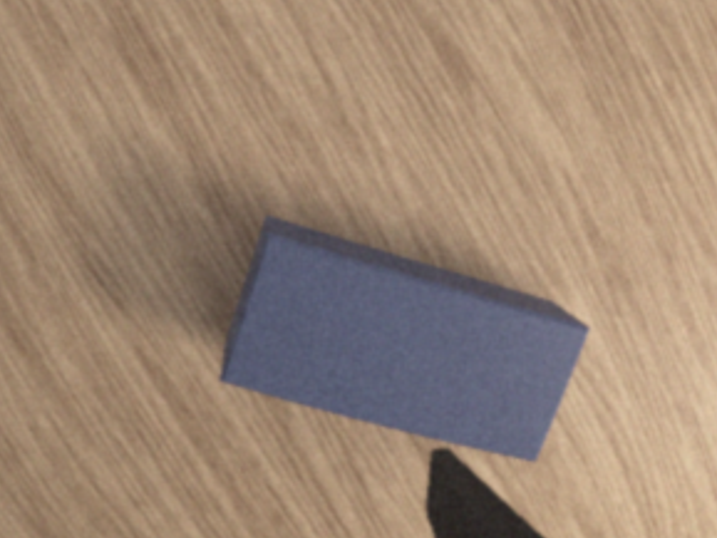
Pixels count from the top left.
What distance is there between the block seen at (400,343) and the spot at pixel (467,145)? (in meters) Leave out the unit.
0.079
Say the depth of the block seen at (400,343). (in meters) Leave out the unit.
0.256
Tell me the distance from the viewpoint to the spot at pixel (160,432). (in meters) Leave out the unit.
0.295
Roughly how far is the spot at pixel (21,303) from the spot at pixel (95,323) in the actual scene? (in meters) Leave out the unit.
0.029
